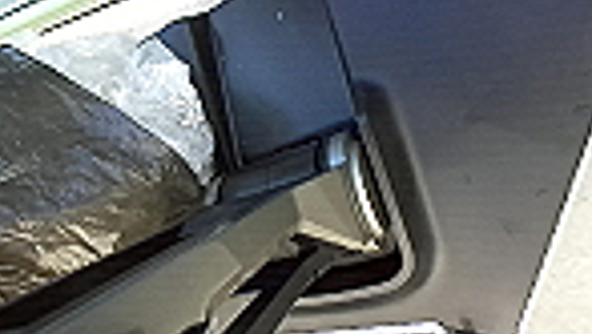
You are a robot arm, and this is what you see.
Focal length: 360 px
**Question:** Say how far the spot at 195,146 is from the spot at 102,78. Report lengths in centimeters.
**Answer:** 11.5

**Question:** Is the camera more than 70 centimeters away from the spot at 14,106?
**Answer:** no

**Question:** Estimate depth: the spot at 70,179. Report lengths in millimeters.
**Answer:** 318

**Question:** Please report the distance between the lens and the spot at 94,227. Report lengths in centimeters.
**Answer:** 32.0

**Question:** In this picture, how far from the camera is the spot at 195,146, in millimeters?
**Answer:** 397

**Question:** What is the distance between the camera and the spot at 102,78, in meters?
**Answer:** 0.365

